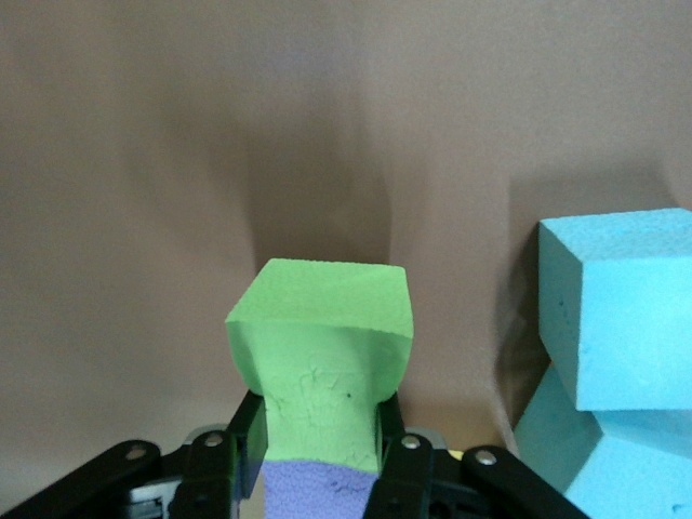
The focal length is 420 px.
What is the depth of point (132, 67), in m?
0.20
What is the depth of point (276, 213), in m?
0.21
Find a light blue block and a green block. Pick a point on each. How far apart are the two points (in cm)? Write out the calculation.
Light blue block: at (613, 270), depth: about 14.0 cm
Green block: at (320, 330), depth: about 13.3 cm
Offset across the image: about 10.0 cm
Depth offset = 14.0 - 13.3 = 0.7 cm
Total distance = sqrt(offset across the image^2 + depth offset^2) = sqrt(10.0^2 + 0.7^2) = 10.0 cm
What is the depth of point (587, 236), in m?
0.17
